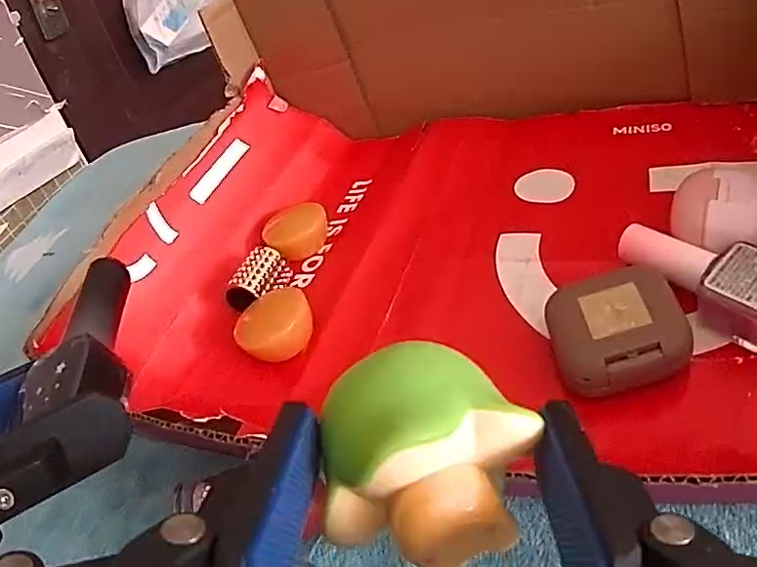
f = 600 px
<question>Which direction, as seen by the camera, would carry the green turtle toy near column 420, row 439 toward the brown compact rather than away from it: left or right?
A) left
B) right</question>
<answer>B)</answer>
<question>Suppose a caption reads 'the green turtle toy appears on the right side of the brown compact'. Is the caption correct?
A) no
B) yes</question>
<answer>A)</answer>
